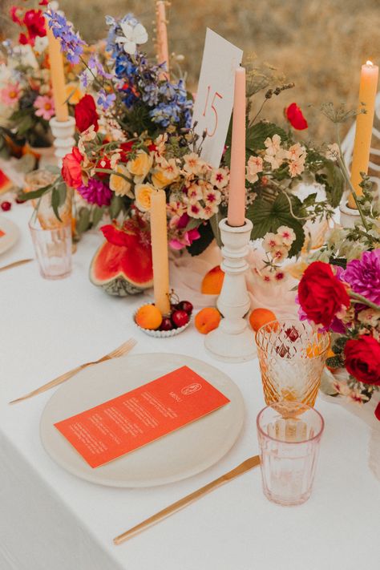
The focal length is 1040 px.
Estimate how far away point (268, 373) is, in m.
1.367
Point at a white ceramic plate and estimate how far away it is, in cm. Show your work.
Pixel: (159, 452)
Opposite edges: (42, 420), (240, 426)
Span in pixels = √((240 − 42)² + (426 − 420)²) = 198 px
True span ≈ 26.3 cm
Depth = focal length × true span / span in pixels = 1040 × 26.3 / 198 = 138.1 cm
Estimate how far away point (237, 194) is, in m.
1.455
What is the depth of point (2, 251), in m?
1.879
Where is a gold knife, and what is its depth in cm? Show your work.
Pixel: (187, 499)
Opposite edges: (114, 542), (258, 458)
Span in pixels = √((258 − 114)² + (542 − 458)²) = 167 px
True span ≈ 20.5 cm
Depth = focal length × true span / span in pixels = 1040 × 20.5 / 167 = 127.7 cm
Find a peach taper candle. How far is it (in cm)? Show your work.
Pixel: (238, 154)
Opposite edges: (235, 226), (240, 67)
Span in pixels = √((240 − 235)² + (226 − 67)²) = 159 px
True span ≈ 22.0 cm
Depth = focal length × true span / span in pixels = 1040 × 22.0 / 159 = 143.9 cm
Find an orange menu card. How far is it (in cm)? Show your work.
Pixel: (141, 416)
Opposite edges: (70, 443), (213, 387)
Span in pixels = √((213 − 70)² + (443 − 387)²) = 154 px
True span ≈ 20.7 cm
Depth = focal length × true span / span in pixels = 1040 × 20.7 / 154 = 139.8 cm
